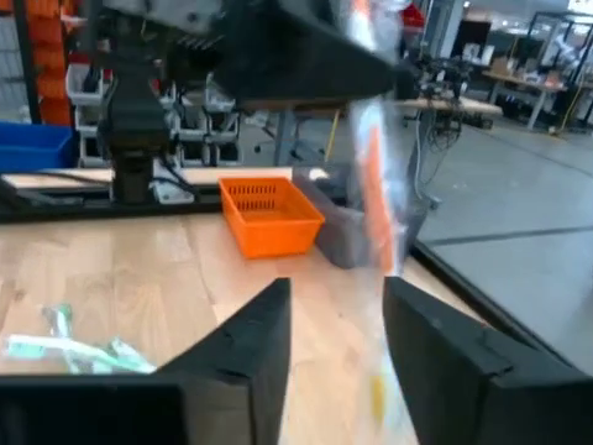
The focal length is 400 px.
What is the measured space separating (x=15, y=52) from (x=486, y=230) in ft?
10.094

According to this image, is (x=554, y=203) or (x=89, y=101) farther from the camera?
(x=554, y=203)

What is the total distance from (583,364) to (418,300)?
2107 millimetres

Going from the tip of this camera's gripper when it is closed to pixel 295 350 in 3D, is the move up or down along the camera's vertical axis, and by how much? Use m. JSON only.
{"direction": "down", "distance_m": 0.105}

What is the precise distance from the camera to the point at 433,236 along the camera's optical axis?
102.18 inches

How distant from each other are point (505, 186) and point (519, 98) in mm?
2874

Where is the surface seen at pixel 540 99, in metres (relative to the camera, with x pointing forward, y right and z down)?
(5.730, 3.541, -1.784)

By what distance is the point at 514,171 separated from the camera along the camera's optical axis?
4234mm

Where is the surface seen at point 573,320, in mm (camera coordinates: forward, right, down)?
(1977, 1394, 494)

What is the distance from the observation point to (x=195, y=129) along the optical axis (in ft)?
7.214

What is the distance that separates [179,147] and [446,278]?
6.375 ft

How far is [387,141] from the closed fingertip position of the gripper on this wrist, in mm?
85

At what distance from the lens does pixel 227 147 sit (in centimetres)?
233.5

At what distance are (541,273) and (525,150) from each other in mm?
3372

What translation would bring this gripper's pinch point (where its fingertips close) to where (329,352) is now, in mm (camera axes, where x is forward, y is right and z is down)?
(279, 21, 108)

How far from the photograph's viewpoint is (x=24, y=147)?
6.209 feet

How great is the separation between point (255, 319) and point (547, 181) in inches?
188.80

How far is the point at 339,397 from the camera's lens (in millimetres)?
342

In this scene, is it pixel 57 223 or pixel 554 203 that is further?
pixel 554 203

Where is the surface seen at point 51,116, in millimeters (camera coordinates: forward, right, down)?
(2315, -1436, -619)

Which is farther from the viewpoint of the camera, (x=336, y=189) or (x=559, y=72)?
(x=559, y=72)

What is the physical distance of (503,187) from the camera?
3.717 meters

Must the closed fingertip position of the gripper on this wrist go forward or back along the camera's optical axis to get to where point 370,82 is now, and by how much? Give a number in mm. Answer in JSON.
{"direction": "forward", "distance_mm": 51}

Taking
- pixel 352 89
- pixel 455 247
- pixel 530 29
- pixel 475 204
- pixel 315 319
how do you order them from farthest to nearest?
pixel 530 29
pixel 475 204
pixel 455 247
pixel 315 319
pixel 352 89

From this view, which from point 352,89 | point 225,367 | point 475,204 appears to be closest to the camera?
point 225,367

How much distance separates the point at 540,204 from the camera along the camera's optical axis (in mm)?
3447

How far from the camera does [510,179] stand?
3945 mm
